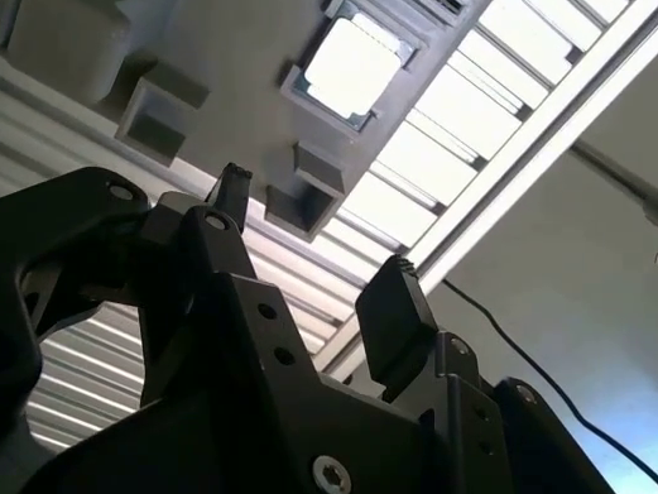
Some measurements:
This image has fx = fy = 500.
[request] So how far is the point at (392, 168) from the point at (368, 264), in centimetres? Digits only.
[reply] 7.5
[request] Checking: how far is the point at (443, 229) from the point at (496, 281), in centimetres? Digits only.
[reply] 116.0
[request] Please tell me the depth of the point at (582, 380) as seen from the camera. I need it in centimetres. Digits only.
[reply] 168.3
[request] Tell me the distance from the viewpoint to the point at (111, 469). I need it in centimetres. Digits only.
[reply] 5.8
[request] How far from the camera would you say the point at (392, 168) is, in centimetres? Digits only.
[reply] 32.9
[request] Is the distance from the camera to the point at (443, 229) smaller than the distance from the camera to the point at (496, 281)? (Y/N)
[reply] Y
[request] Please tell me the depth of the point at (281, 19) as seen from the camera. I need it in centimetres. Digits only.
[reply] 27.1
